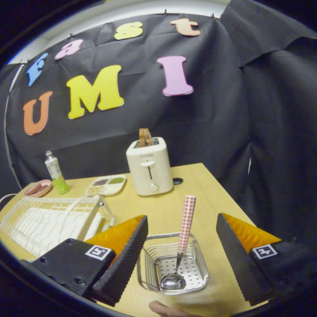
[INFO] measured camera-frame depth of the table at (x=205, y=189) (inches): 16.0
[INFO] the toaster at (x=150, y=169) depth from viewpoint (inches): 15.6
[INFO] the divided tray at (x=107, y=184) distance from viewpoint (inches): 21.1
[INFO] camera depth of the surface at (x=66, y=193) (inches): 20.3
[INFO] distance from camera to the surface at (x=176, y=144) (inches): 28.5
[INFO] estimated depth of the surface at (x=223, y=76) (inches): 23.9
